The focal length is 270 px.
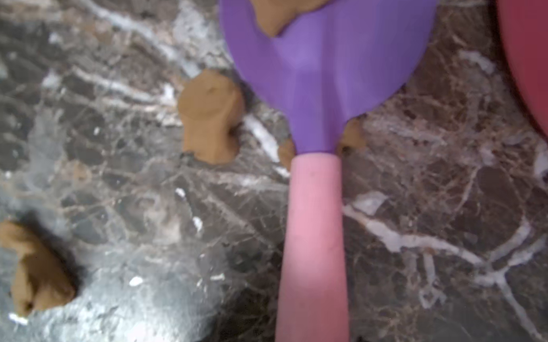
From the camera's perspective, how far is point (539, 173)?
0.353 feet

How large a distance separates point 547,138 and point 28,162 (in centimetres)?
19.7

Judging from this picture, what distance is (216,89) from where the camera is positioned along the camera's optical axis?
0.310ft

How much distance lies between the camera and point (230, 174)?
0.326 ft

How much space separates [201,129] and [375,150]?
65 millimetres

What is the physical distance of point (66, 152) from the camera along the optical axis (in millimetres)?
96

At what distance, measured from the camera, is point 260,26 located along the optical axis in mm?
95

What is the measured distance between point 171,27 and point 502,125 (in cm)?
13.2

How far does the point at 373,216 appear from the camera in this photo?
0.10 metres

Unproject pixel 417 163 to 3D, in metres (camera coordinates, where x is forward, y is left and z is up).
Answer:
(0.105, -0.056, 0.002)

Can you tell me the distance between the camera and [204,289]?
9.6cm

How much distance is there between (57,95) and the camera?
0.320 ft

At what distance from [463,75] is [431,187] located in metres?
0.04

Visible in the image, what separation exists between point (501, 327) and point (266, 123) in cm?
12.2

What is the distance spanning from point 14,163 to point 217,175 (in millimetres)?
69

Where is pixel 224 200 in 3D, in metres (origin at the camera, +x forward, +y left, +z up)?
(0.099, 0.018, -0.011)

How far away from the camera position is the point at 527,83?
0.328 feet

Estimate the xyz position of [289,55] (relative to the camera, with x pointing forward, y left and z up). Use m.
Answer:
(0.096, -0.006, 0.037)
